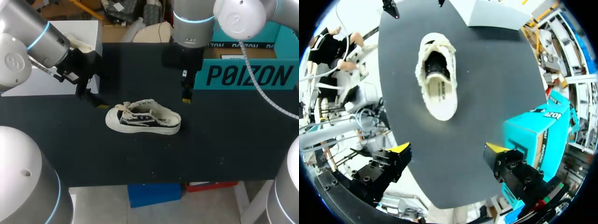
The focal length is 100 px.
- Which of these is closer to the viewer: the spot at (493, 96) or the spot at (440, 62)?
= spot at (440, 62)
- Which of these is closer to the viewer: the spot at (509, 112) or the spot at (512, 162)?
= spot at (512, 162)
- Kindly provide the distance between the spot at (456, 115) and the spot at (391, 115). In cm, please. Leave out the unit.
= 20.9
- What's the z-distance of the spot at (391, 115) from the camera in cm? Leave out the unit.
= 28.6
